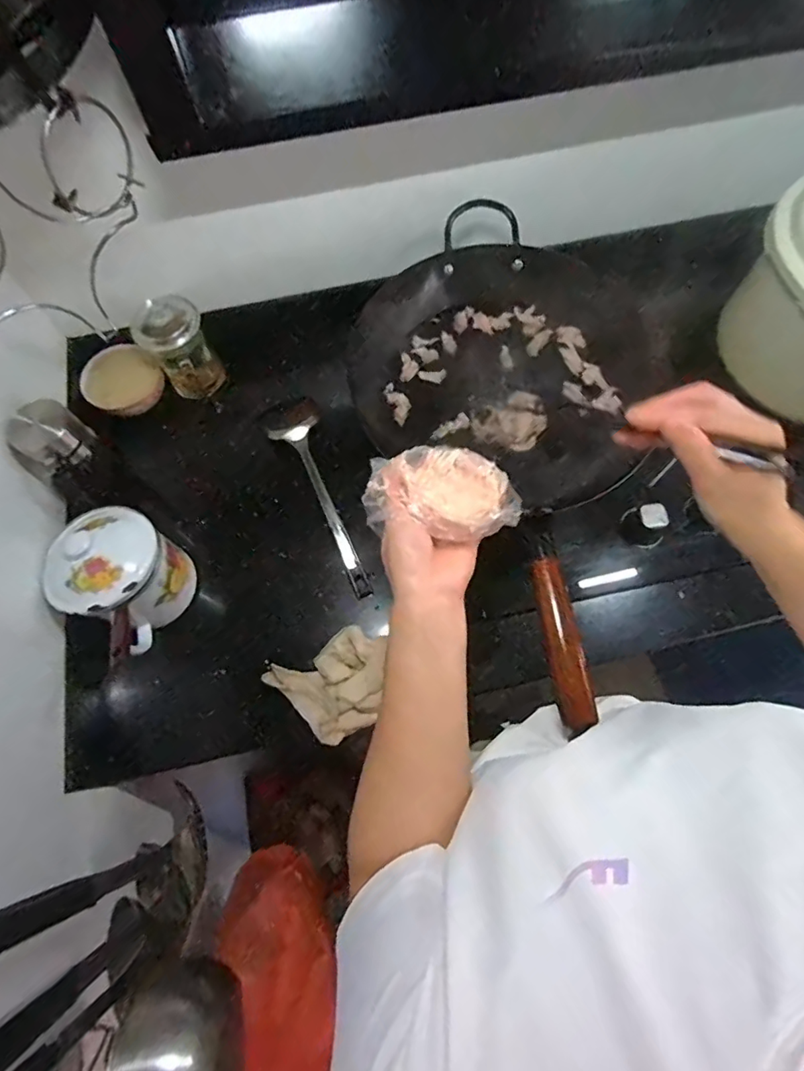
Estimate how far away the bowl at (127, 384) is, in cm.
71.3
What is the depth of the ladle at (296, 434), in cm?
69.9
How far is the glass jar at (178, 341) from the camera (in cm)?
70.5
